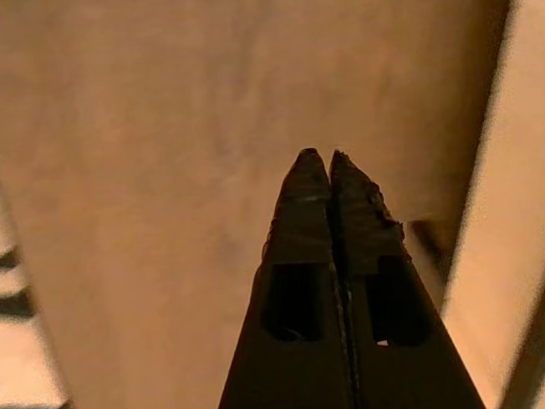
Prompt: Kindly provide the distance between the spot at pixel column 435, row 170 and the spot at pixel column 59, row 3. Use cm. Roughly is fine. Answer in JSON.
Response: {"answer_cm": 40}

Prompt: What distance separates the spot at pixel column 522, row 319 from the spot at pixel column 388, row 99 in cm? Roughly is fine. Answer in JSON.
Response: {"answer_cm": 24}

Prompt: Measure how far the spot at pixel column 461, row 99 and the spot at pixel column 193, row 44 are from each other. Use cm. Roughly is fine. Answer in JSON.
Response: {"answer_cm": 27}

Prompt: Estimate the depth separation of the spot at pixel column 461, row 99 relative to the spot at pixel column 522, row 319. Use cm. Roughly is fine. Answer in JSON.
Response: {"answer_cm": 14}

